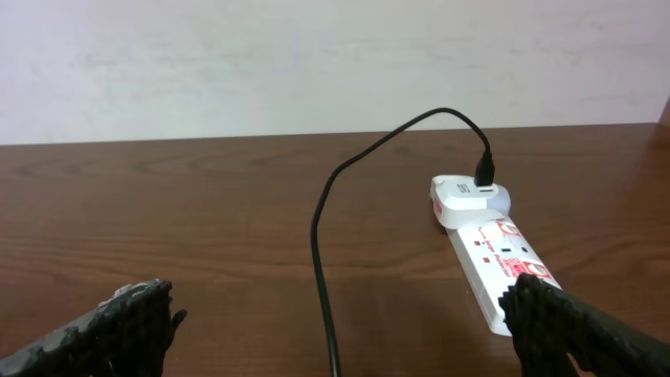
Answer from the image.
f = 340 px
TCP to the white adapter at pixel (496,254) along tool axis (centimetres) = 17
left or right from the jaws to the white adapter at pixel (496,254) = right
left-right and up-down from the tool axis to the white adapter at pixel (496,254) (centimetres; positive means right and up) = (14, -11)
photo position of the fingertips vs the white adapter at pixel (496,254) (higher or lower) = lower
